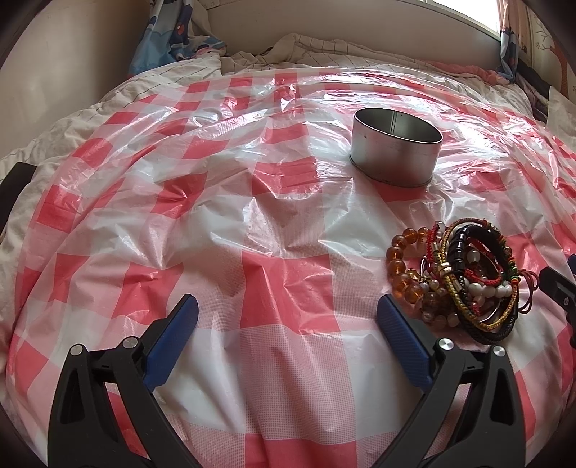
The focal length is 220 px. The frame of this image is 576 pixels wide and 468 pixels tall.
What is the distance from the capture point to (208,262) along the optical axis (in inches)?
5.39

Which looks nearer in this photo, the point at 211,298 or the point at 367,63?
the point at 211,298

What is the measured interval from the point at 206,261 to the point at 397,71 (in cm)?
77.9

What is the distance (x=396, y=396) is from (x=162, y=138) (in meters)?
0.412

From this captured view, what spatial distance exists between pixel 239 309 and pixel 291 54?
1.013 meters

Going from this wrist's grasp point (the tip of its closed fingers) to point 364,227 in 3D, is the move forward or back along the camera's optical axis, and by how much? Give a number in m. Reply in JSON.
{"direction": "forward", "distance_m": 0.021}

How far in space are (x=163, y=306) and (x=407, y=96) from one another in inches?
22.09

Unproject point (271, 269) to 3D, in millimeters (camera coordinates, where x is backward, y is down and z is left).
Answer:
(-123, 20, 8)

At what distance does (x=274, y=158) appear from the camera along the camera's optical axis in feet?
0.689

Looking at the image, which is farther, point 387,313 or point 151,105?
point 151,105

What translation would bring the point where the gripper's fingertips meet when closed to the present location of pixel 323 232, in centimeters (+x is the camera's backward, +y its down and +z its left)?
(-1.9, -3.6, -2.5)

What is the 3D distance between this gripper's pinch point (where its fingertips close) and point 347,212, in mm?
75

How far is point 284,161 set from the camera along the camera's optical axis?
205 mm

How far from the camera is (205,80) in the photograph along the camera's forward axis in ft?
1.501

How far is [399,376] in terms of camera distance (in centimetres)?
7.7

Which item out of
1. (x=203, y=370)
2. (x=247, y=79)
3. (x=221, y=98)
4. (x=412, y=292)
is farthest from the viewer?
(x=247, y=79)

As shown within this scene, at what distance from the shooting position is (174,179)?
216 mm

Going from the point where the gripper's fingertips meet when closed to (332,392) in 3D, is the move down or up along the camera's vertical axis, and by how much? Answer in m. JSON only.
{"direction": "down", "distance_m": 0.033}

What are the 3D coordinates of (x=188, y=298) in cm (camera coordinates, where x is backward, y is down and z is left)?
(-10.2, 3.3, 5.0)

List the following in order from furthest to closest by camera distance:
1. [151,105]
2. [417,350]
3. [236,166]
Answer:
[151,105] > [236,166] > [417,350]

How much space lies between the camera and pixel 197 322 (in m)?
0.106

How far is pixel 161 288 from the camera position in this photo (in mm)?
135

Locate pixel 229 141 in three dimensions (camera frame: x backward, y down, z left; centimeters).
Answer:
(-28.0, -12.8, 7.8)

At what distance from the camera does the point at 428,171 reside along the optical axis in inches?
6.97

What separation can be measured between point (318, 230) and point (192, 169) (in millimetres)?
160
